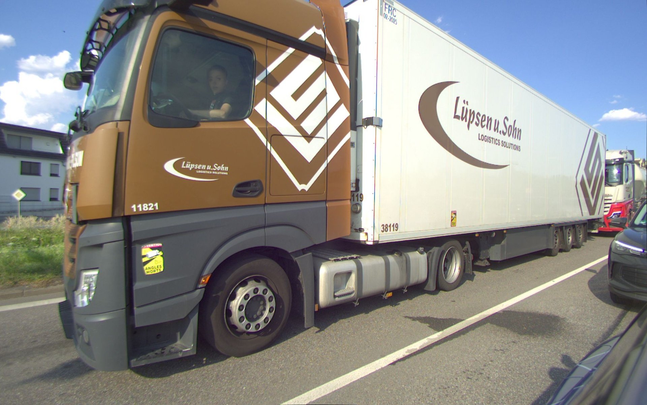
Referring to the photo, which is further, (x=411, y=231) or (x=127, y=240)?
(x=411, y=231)

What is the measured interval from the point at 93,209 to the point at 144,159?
0.49 metres

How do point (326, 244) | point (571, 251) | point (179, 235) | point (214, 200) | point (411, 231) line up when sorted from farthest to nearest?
1. point (571, 251)
2. point (326, 244)
3. point (411, 231)
4. point (214, 200)
5. point (179, 235)

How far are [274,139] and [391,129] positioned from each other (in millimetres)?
1793

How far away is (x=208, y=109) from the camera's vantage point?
3.04 m

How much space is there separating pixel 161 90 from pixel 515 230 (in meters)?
7.38

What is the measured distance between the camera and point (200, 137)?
9.28ft

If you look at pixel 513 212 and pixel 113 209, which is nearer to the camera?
pixel 113 209

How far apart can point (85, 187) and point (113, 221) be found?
30cm

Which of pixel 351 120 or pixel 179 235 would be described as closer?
pixel 179 235

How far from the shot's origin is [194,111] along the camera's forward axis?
9.52ft

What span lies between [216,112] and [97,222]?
1.31 meters

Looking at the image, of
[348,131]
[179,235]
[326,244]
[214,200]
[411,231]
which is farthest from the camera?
[326,244]

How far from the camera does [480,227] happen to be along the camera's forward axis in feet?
19.8

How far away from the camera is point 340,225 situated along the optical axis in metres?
3.85

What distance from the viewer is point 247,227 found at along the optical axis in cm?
306

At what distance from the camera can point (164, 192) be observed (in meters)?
2.67

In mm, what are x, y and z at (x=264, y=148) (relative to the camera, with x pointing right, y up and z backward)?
(-526, 458, -3187)

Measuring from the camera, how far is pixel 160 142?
2636 mm

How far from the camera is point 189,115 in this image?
2.77 meters

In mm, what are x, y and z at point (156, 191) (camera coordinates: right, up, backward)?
(-1279, 56, -2629)

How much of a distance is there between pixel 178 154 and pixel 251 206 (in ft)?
2.53

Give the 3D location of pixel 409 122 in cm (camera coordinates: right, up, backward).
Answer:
(124, 101, -458)
